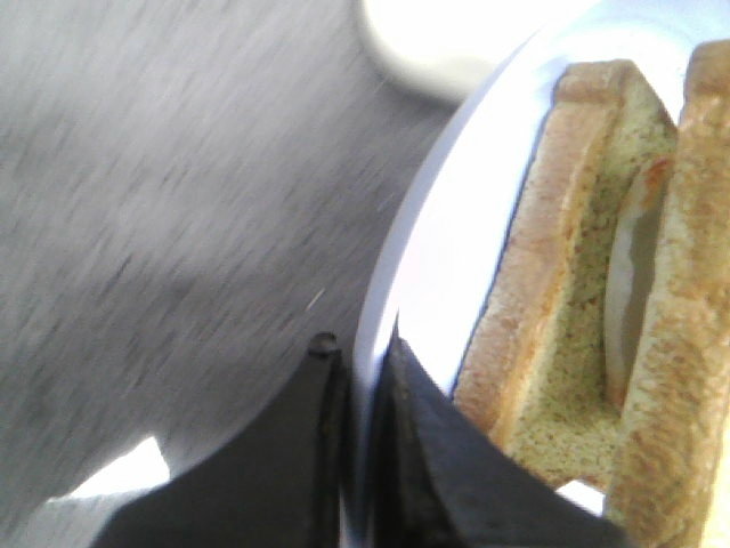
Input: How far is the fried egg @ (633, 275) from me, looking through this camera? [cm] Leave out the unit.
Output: 14.1
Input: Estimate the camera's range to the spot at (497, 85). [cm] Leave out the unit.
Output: 11.4
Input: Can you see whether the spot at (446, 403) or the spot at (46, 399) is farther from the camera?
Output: spot at (46, 399)
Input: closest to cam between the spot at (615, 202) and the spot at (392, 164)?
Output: spot at (615, 202)
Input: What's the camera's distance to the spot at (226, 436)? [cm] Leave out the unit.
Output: 19.4
